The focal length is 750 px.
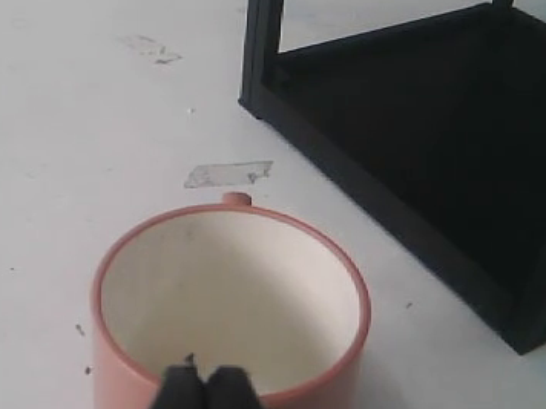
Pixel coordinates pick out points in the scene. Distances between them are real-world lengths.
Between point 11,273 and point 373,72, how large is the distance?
269mm

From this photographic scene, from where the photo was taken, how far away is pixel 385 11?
643 millimetres

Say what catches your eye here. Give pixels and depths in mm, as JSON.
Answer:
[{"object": "handle", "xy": [236, 201], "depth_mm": 271}]

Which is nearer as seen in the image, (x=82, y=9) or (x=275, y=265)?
(x=275, y=265)

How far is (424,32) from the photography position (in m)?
0.548

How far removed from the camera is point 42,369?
29.4 centimetres

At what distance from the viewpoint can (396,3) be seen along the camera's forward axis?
658 millimetres

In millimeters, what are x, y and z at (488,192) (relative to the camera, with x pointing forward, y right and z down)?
(398, 108, -6)

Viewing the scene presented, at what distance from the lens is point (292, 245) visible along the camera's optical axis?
0.813 feet

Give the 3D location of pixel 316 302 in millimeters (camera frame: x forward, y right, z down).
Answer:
(251, 14, 32)

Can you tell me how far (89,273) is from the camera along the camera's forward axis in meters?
0.343

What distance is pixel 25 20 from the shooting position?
1.856 feet

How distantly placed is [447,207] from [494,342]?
0.075 metres

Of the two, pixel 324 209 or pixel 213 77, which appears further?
pixel 213 77

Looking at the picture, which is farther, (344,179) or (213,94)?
(213,94)

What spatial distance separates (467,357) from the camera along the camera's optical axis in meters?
0.326

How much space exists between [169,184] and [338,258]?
0.189 metres

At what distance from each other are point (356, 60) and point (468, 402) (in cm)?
26.6
